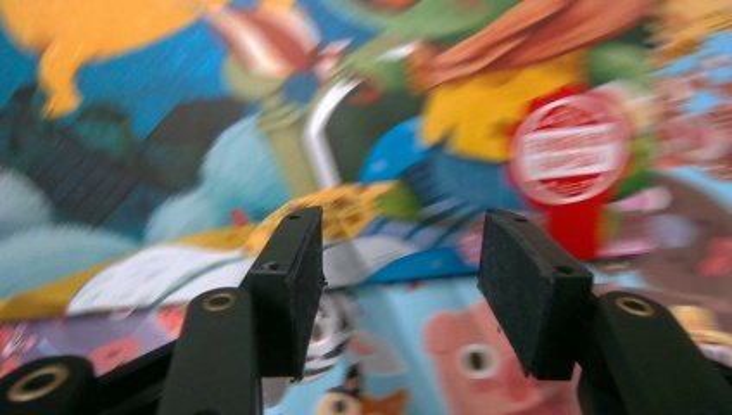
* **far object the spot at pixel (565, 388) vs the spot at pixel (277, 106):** The spot at pixel (277, 106)
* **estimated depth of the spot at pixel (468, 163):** 13 cm
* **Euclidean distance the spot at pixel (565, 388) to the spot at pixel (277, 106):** 13 cm
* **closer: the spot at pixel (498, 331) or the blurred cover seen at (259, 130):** The spot at pixel (498, 331)
